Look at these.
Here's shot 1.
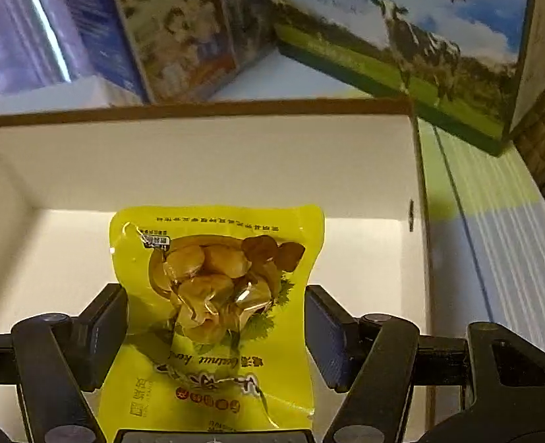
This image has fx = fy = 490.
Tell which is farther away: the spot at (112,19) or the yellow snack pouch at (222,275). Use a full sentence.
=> In terms of distance to the camera, between the spot at (112,19) and the yellow snack pouch at (222,275) the larger belongs to the spot at (112,19).
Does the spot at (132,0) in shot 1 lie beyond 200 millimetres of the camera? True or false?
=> True
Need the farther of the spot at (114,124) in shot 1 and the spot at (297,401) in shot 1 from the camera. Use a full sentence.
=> When the spot at (114,124) in shot 1 and the spot at (297,401) in shot 1 are compared by camera distance, the farther is the spot at (114,124) in shot 1.
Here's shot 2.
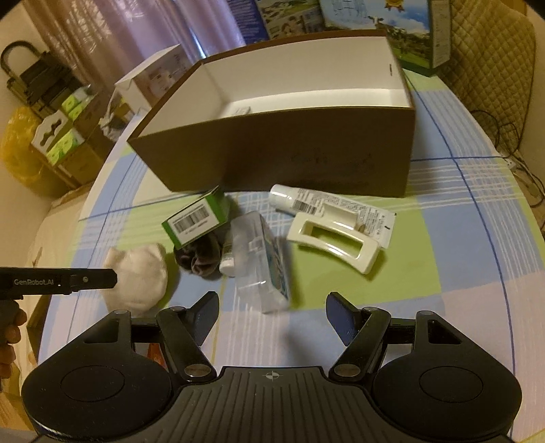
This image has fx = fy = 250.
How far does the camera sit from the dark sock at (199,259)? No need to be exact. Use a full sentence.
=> The camera sees the dark sock at (199,259) at a depth of 260 millimetres.
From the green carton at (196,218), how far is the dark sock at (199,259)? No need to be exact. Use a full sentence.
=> As the crow flies, the green carton at (196,218) to the dark sock at (199,259) is 55 millimetres.
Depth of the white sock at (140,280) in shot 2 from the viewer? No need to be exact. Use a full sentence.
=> In camera coordinates, the white sock at (140,280) in shot 2 has a depth of 258 millimetres.
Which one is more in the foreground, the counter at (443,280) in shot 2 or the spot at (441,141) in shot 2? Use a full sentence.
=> Of the counter at (443,280) in shot 2 and the spot at (441,141) in shot 2, the lower depth value goes to the counter at (443,280) in shot 2.
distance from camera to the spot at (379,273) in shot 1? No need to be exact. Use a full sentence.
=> The spot at (379,273) in shot 1 appears at a camera distance of 350 millimetres.
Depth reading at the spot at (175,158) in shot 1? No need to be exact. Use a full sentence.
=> The range from the camera to the spot at (175,158) in shot 1 is 350 millimetres.
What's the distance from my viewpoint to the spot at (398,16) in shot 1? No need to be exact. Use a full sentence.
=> The spot at (398,16) in shot 1 is at a depth of 379 millimetres.
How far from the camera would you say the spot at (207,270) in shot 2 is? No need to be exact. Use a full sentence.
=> From the lens, the spot at (207,270) in shot 2 is about 267 millimetres away.
